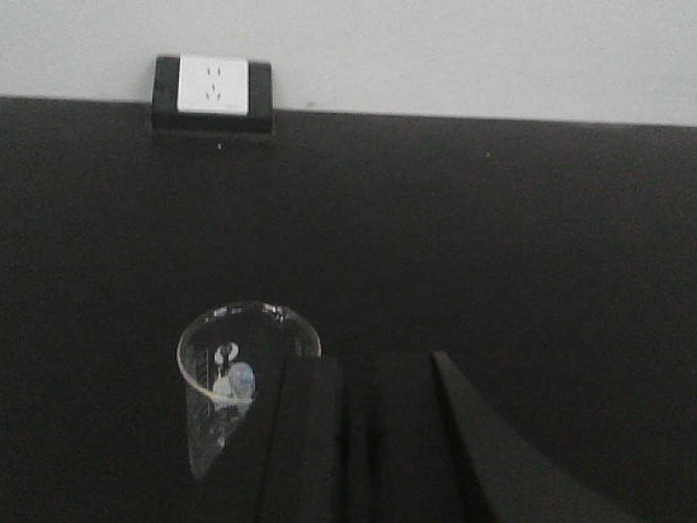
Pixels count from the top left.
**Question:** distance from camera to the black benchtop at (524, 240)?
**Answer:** 62.9 cm

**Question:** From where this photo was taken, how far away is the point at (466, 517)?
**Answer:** 8.1 cm

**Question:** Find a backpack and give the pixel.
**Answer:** There isn't a backpack in this view.

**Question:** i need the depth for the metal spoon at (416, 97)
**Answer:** I don't see a metal spoon.

